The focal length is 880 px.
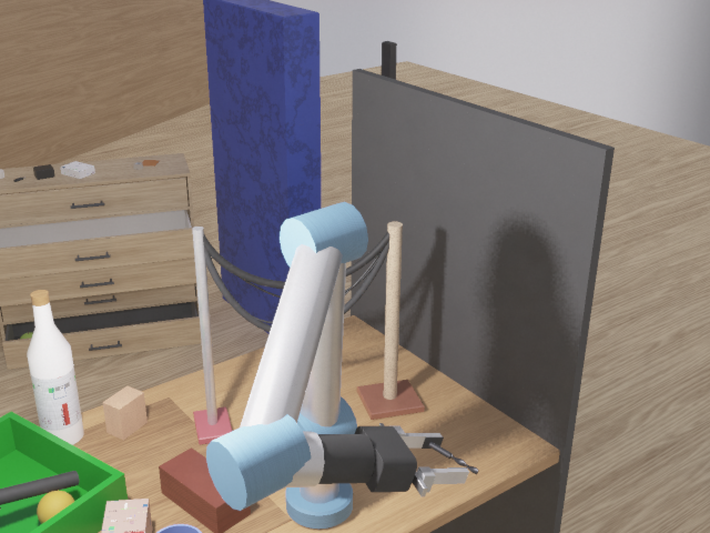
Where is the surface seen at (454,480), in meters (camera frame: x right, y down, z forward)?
(0.125, 0.269, 1.119)

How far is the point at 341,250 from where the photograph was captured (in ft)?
3.98

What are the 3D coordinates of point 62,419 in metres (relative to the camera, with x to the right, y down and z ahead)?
(-0.530, 0.277, 1.581)

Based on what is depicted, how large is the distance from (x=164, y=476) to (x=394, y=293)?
0.52 metres

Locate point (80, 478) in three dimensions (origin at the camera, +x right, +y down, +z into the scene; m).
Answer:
(-0.470, 0.362, 1.491)

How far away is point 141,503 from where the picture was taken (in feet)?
4.53

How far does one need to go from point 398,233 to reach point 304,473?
0.64 metres

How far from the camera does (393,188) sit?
1819 millimetres

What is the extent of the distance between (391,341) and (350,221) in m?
0.50

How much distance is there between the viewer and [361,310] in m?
2.04

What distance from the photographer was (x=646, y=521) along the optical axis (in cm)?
245.9

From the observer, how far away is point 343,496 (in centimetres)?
144.5

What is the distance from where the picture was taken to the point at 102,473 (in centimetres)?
144.2

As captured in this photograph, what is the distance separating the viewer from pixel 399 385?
1.77 metres

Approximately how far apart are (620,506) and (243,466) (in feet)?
5.97

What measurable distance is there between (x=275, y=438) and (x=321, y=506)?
1.488 ft

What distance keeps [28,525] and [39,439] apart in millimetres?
163

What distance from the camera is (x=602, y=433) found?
281.5 cm
